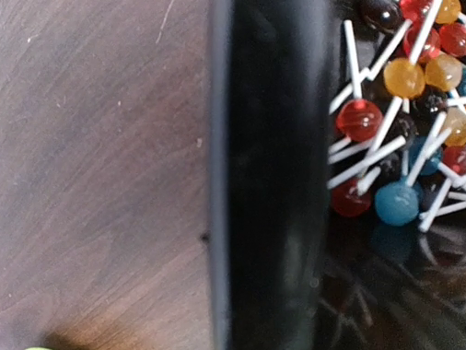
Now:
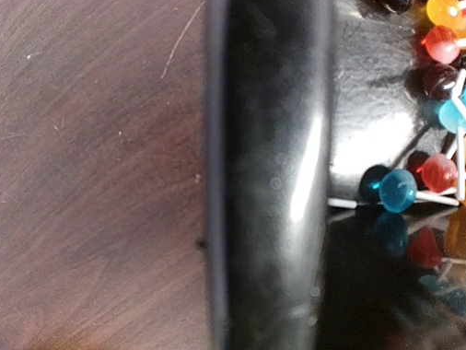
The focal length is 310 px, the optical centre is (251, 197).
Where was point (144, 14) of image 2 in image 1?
out of view
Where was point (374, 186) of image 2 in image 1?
moved
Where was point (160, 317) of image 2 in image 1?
[171, 291]
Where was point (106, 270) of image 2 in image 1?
[114, 244]
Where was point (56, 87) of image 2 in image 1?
[56, 65]
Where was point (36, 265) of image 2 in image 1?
[49, 244]
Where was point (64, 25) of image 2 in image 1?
[60, 4]
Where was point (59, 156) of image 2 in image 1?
[63, 132]
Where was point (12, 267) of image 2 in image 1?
[27, 248]
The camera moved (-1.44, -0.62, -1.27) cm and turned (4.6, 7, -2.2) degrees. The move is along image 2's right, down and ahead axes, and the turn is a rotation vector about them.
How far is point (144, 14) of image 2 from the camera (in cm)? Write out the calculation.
Match in image 1: out of view, so can't triangulate
Depth by eye ≈ 14.5 cm
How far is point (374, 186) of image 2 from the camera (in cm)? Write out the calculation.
Match in image 1: it moved, so can't triangulate
Depth by eye ≈ 14.7 cm
